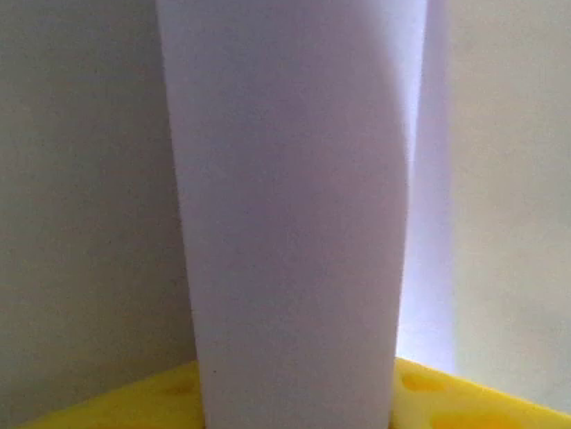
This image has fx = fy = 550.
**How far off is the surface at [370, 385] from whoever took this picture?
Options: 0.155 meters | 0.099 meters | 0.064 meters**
0.064 meters

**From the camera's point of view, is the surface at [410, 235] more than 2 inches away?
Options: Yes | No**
Yes

